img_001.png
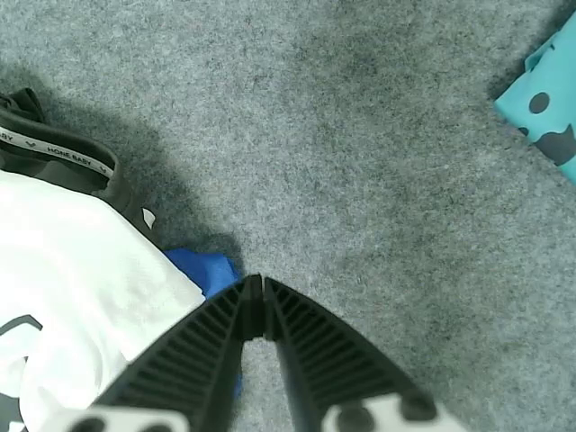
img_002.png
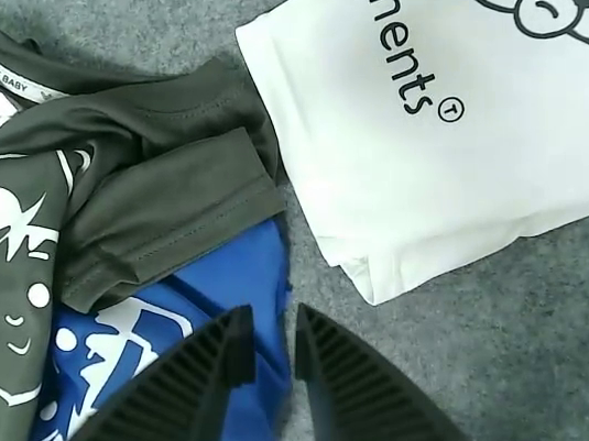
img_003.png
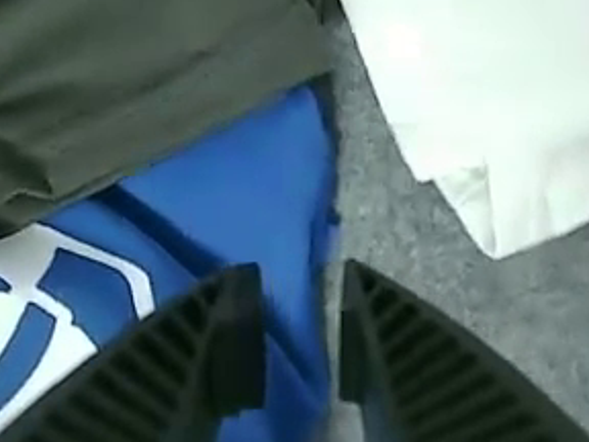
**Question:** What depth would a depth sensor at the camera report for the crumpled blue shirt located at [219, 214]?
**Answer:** That's 9.4 inches.

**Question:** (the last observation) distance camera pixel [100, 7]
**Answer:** Its depth is about 8.8 inches.

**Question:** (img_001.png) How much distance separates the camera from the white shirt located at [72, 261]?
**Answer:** That's 7.1 inches.

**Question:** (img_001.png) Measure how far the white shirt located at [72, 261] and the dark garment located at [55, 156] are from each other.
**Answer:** 3.1 inches or so.

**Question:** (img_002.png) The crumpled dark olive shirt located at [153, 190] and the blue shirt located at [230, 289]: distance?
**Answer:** Around 2.3 inches.

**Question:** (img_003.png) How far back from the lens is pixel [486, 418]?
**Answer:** That's 3.9 inches.

